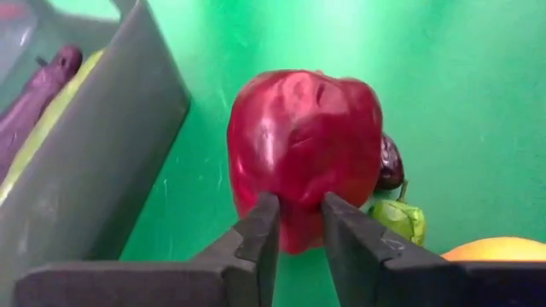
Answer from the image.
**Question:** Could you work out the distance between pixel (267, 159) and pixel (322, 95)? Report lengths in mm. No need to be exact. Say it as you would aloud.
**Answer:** Thirty-two millimetres.

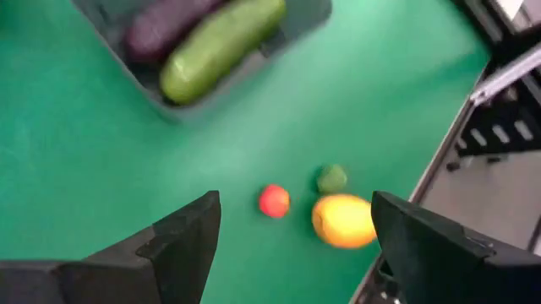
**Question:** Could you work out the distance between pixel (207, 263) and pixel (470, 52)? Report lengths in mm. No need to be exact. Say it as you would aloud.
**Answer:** Five hundred sixty-seven millimetres.

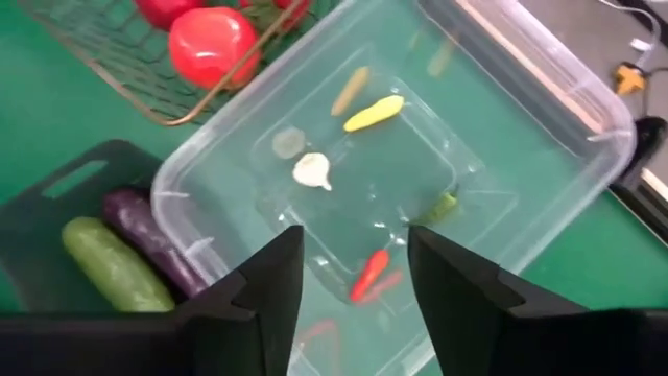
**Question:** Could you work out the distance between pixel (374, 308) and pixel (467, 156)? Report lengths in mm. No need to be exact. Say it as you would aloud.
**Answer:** One hundred eighty-one millimetres.

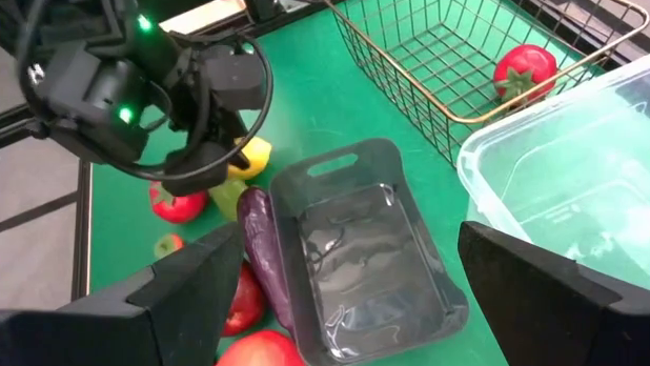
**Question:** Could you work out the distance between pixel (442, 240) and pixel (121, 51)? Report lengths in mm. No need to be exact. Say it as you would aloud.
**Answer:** Three hundred thirty-eight millimetres.

